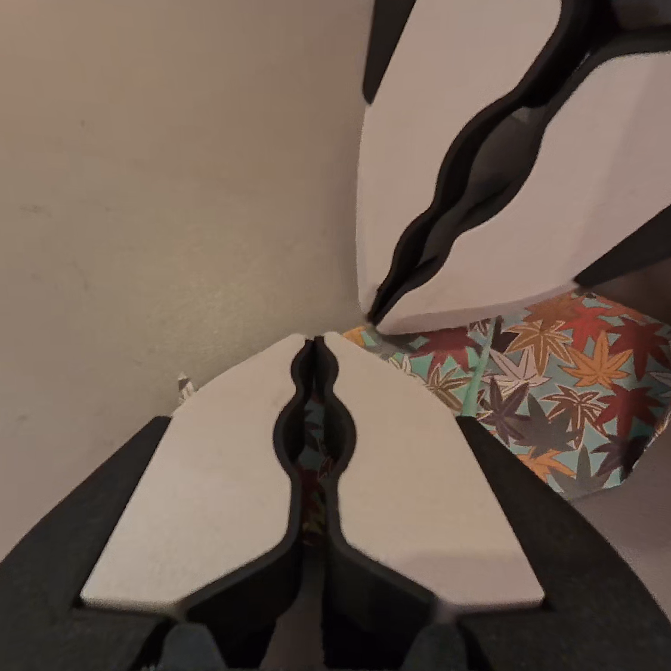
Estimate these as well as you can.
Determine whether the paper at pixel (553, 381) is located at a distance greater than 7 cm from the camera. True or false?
True
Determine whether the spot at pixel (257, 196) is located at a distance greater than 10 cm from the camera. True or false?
True
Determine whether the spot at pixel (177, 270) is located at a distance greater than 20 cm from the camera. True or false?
False
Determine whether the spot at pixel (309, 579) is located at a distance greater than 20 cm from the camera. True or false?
False
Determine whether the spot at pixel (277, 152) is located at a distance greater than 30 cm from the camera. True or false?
False
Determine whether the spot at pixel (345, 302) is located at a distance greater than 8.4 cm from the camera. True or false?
True
